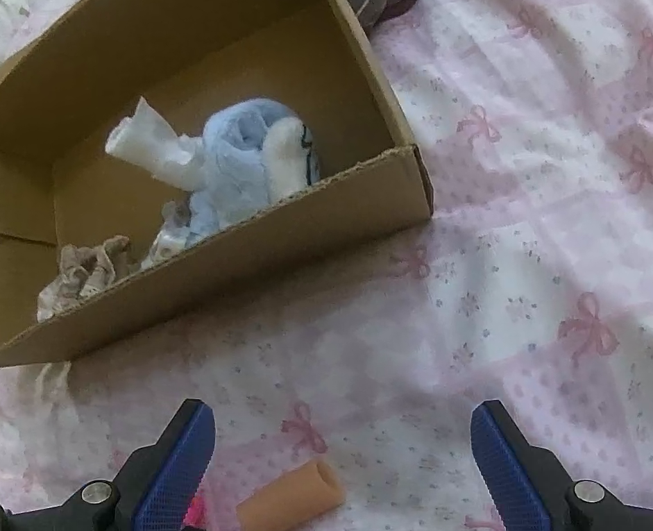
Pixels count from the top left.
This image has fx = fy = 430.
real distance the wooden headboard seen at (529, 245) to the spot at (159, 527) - no wooden headboard in view
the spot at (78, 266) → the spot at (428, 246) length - 23.8 cm
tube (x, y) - (291, 501)
